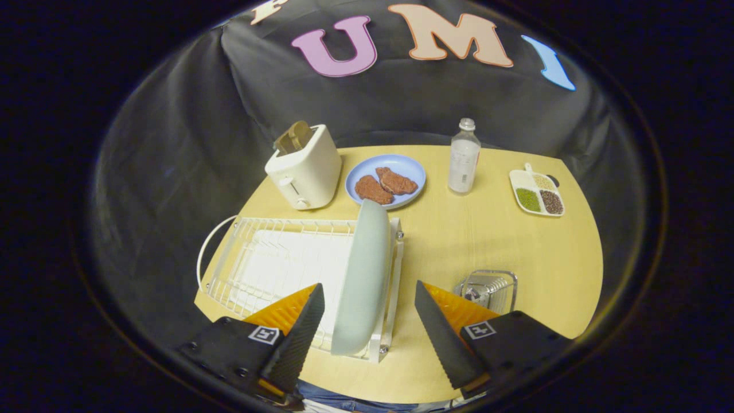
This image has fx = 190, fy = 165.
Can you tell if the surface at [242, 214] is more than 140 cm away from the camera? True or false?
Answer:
false
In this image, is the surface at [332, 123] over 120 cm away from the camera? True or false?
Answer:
false
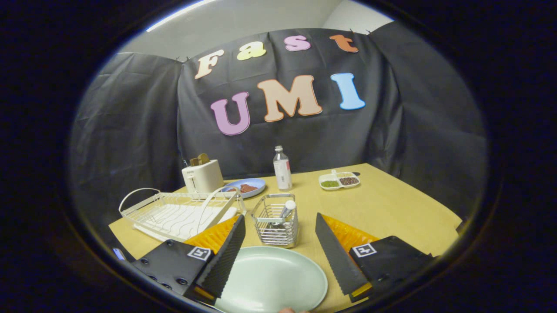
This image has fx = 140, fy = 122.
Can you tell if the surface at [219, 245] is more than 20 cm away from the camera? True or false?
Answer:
false
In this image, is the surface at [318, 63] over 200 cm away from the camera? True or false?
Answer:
false
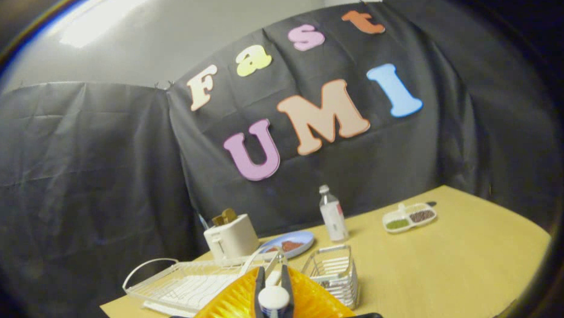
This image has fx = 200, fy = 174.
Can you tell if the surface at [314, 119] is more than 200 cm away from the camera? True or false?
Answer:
false
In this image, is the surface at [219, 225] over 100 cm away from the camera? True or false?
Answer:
false
